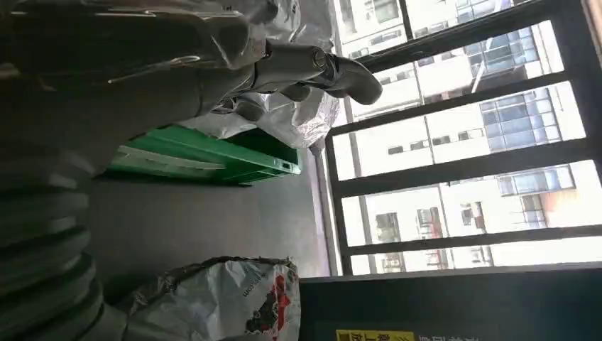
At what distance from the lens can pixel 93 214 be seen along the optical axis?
0.248 metres

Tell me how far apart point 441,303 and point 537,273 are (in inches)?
4.01

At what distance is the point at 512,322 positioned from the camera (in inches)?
12.28

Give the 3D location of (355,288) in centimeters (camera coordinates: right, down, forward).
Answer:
(6.3, 14.9, 38.7)

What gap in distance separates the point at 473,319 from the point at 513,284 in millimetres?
56

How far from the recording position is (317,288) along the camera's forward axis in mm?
405

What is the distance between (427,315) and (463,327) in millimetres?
38

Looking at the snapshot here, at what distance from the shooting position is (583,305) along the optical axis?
0.947 feet

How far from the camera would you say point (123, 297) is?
256mm

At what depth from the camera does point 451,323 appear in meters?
0.336

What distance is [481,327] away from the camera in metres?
0.323

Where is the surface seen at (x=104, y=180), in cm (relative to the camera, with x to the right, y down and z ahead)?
(-17.6, 0.7, 26.3)

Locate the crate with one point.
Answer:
[213,160]

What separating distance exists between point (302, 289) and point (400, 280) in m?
0.129

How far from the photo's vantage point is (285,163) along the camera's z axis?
42.8 centimetres
